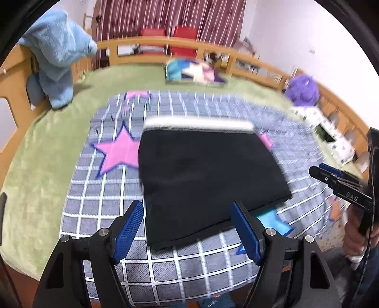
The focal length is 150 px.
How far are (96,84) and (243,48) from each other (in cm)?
206.9

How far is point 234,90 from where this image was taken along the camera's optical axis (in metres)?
0.809

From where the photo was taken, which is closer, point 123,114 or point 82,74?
point 123,114

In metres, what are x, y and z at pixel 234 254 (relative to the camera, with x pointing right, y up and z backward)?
(0.083, -0.157, -0.211)

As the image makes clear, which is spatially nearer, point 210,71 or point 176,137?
point 176,137

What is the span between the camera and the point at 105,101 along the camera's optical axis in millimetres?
489

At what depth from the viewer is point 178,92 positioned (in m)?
0.597

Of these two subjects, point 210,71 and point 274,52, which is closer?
point 210,71

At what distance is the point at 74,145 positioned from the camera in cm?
31.3

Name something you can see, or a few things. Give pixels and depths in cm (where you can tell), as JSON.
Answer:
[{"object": "purple plush", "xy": [303, 90], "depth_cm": 90.8}, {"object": "black pants", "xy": [208, 177], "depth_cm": 26.1}, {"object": "green bed", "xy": [28, 179]}, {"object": "white waistband", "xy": [198, 123], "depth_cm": 34.8}, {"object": "light blue towel", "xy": [56, 62]}, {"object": "checked blanket", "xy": [99, 208], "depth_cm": 22.3}]

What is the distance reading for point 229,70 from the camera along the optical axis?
3.247ft

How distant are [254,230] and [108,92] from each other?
729 millimetres

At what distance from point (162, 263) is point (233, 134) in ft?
1.064

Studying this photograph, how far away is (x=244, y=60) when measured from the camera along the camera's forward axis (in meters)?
0.918

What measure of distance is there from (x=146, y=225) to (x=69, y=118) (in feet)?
1.626

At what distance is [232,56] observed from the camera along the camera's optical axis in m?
0.891

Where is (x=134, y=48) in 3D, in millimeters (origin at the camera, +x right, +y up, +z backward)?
(-668, 1483, -1338)

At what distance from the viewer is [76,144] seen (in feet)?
1.039
